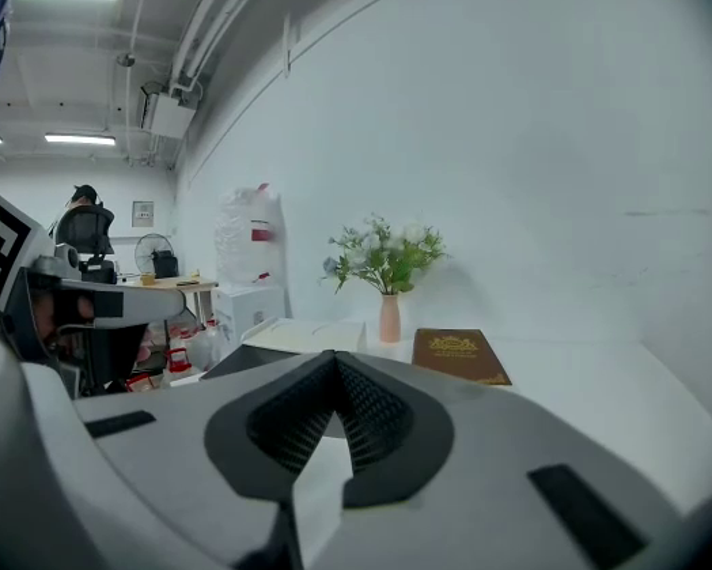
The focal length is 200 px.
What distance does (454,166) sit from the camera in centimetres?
49.9

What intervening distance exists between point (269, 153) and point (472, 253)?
3.822 feet

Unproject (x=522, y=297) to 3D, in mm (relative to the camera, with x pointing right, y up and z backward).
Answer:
(433, -44, -468)

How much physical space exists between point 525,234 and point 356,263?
0.436 metres

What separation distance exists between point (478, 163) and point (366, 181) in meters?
0.371

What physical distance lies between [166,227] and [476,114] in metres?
5.573

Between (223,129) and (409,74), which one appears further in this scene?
(223,129)

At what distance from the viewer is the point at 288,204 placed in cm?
93.8

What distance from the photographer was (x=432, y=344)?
0.439 meters

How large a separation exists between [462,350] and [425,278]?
10.40 inches

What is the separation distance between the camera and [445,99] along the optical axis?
1.488ft

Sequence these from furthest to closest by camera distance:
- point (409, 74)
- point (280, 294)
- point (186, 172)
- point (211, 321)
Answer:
point (186, 172)
point (211, 321)
point (280, 294)
point (409, 74)

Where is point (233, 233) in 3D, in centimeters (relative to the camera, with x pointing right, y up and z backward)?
(-57.5, 23.1, -83.8)

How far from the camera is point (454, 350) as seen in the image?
404 mm

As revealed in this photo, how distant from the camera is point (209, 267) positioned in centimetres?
188.6

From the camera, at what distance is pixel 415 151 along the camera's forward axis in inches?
21.66

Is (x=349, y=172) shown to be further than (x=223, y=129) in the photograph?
No

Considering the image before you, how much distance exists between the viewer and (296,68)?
755 millimetres

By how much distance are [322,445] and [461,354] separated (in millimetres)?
296

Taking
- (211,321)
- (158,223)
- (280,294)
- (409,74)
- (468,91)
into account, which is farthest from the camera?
(158,223)

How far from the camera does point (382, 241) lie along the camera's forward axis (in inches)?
18.49

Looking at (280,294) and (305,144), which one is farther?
(280,294)

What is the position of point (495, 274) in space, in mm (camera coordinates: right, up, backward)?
(371, 20, -501)
